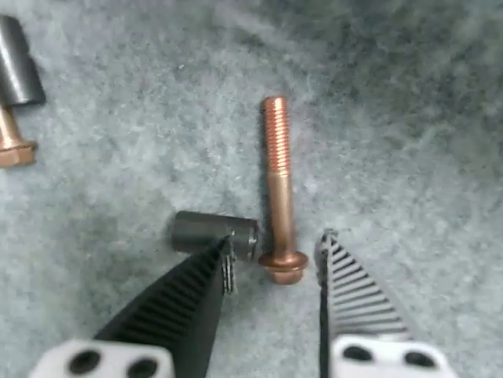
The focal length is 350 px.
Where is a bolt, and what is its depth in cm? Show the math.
Pixel: (280, 189)
Endpoints: (282, 283), (287, 110)
Span in the image = √((287 - 282)² + (283 - 110)²) = 173 px
Real span ≈ 7.0 cm
Distance from the camera = focal length × real span / span in the image = 350 × 7.0 / 173 = 14.2 cm
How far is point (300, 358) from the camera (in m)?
0.17
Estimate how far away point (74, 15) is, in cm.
14.5
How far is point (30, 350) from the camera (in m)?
0.20
